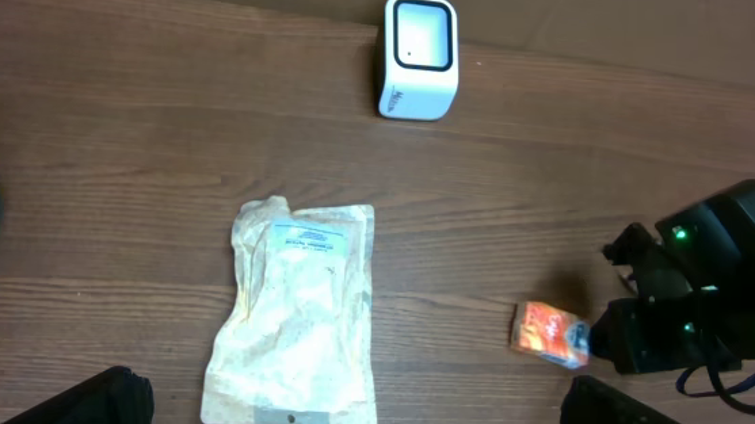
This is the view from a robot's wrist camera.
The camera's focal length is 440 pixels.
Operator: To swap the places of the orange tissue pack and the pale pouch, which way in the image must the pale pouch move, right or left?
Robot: Right
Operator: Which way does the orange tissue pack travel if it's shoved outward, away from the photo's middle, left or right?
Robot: Right
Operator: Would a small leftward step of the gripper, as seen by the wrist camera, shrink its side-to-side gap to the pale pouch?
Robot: Yes
